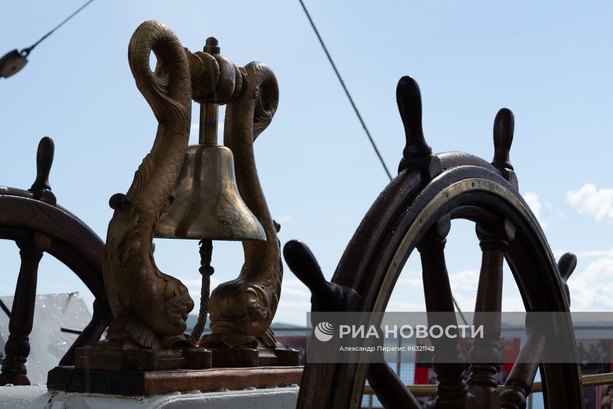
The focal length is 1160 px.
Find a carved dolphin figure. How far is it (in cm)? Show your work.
Pixel: (148, 200)
Edge pixels: (140, 344), (162, 26)
Size in the image = √((162 - 140)² + (344 - 26)²) = 319 px
Physical size ≈ 62.2 cm
Distance = focal length × physical size / size in the image = 1160 × 62.2 / 319 = 226.2 cm
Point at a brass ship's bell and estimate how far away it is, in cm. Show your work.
Pixel: (209, 192)
Edge pixels: (204, 103), (211, 239)
Size in the image = √((211 - 204)² + (239 - 103)²) = 136 px
Physical size ≈ 28.1 cm
Distance = focal length × physical size / size in the image = 1160 × 28.1 / 136 = 239.7 cm
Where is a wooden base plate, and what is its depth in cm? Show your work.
Pixel: (170, 379)
Edge pixels: (47, 382), (300, 377)
Size in the image = √((300 - 47)² + (382 - 377)²) = 253 px
Physical size ≈ 47.8 cm
Distance = focal length × physical size / size in the image = 1160 × 47.8 / 253 = 219.2 cm
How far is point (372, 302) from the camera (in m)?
1.65
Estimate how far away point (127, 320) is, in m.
2.22
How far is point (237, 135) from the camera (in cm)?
252.9
